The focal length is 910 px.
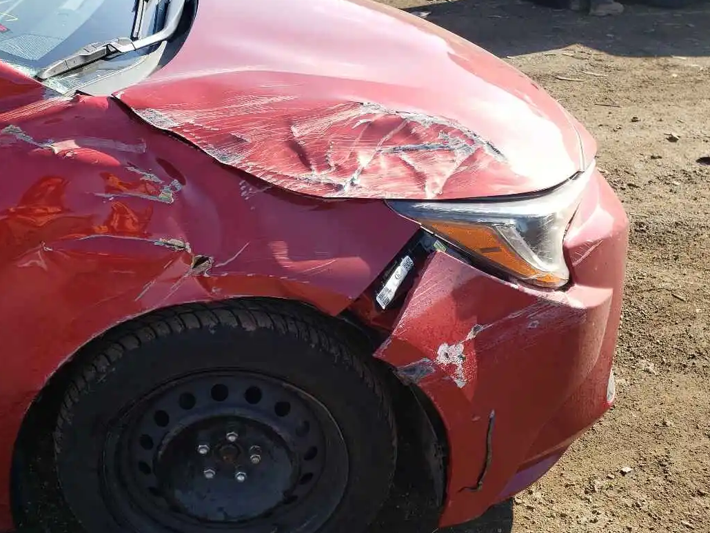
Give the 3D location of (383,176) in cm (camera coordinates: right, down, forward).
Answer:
(7, -21, 209)

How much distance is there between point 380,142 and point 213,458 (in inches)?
34.4

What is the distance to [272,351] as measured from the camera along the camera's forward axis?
205 centimetres

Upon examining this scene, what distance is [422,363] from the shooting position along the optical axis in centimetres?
208

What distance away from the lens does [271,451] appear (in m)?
2.22

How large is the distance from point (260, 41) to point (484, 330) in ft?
3.41

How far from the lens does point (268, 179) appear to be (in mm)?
1999

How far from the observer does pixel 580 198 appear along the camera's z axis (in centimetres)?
247

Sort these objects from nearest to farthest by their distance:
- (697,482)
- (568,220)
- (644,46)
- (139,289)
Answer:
(139,289)
(568,220)
(697,482)
(644,46)

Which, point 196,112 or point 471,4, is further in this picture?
point 471,4

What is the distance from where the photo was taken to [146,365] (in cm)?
203

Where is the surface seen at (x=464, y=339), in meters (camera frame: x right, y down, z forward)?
(0.25, 0.17, 2.10)

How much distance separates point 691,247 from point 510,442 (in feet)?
7.25

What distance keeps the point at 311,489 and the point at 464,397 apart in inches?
18.3

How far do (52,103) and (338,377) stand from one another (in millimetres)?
895

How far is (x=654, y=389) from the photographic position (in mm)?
3250

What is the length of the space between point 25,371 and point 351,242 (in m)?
0.79

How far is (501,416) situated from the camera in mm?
2232

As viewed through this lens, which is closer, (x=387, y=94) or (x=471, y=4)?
(x=387, y=94)

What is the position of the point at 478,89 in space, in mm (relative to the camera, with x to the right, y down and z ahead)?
(357, -516, 2641)

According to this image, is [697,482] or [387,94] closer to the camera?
[387,94]

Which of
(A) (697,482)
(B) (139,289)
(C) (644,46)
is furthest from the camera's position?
(C) (644,46)

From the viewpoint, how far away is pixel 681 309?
368 centimetres
